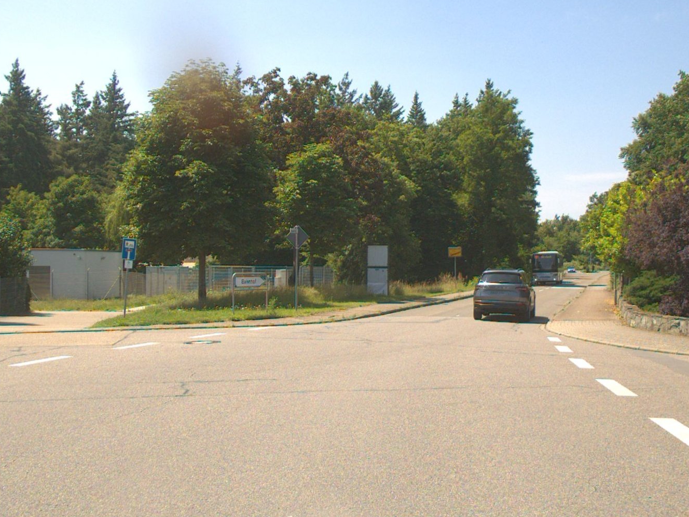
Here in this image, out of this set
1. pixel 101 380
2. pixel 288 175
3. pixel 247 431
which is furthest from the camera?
pixel 288 175

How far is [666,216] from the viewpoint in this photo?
22.3 m

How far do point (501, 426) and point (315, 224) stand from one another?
3123 cm

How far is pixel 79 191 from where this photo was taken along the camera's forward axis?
7765 centimetres

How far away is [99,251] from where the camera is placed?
68.5 meters

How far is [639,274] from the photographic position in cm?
2876

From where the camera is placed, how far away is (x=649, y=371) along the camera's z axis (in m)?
12.1

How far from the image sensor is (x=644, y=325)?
71.5 ft

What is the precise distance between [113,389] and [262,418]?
2810 mm

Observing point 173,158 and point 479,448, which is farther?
point 173,158

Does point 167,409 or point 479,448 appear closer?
point 479,448

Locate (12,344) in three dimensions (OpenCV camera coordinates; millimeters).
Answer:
(-6795, 1675, 17217)

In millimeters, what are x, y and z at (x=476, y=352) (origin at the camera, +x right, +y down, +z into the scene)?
(2338, 1594, 14914)

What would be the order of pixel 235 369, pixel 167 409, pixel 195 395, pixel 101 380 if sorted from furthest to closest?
pixel 235 369 → pixel 101 380 → pixel 195 395 → pixel 167 409

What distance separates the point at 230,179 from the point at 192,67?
479 centimetres

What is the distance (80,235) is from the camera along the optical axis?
75827 millimetres

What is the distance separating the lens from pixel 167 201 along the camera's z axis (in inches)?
1279

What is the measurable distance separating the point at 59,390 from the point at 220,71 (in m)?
25.4

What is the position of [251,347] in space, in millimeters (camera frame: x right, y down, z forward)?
(-1767, 1610, 16047)

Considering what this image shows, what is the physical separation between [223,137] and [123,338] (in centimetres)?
1641

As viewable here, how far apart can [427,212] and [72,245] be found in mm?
32572

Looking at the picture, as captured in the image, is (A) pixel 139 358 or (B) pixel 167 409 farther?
(A) pixel 139 358

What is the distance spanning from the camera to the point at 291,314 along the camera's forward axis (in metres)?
27.4
